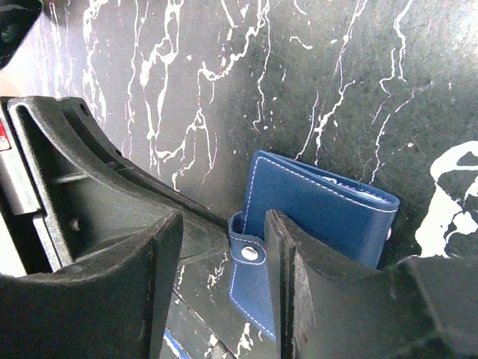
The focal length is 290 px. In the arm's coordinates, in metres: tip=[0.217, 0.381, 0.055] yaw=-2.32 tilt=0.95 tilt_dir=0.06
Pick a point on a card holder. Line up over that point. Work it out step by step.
Card holder: at (344, 212)
Going straight down, the gripper lands at: (247, 206)
Error right in the image ~ 0.054 m
Error up in the image ~ 0.012 m (as if seen from straight overhead; perspective puts the point's pixel below the landing spot)
Image right, in the arm's axes = (cos(yaw), sin(yaw)) = (cos(-2.32), sin(-2.32)) = (-0.681, -0.732)
Image up, in the arm's axes = (-sin(yaw), cos(yaw)) = (0.732, -0.681)
Move = error right * image right + error up * image up = 0.054 * (-0.681, -0.732) + 0.012 * (0.732, -0.681) = (-0.028, -0.048) m
New position = tip + move = (0.217, 0.381) + (-0.028, -0.048) = (0.189, 0.333) m
Distance to move = sqrt((-0.028)**2 + (-0.048)**2) = 0.056 m
Lined up to begin with (within 0.02 m)? 0.056 >= 0.02, so no
